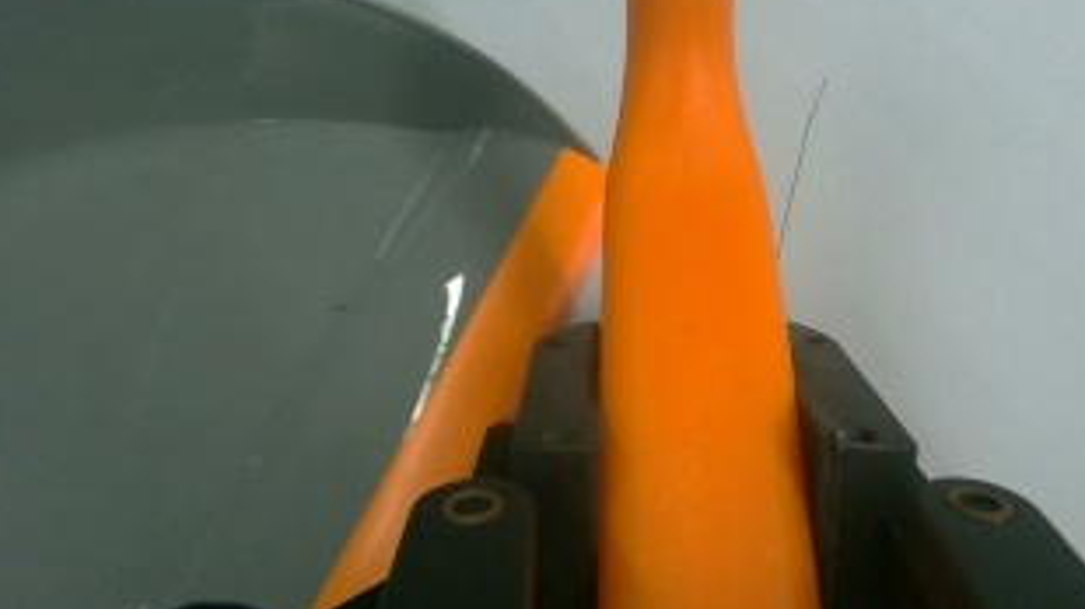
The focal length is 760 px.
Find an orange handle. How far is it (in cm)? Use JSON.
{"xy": [708, 600], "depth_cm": 7.5}
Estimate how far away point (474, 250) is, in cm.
17.0
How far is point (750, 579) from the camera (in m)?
0.08
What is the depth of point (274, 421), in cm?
15.0
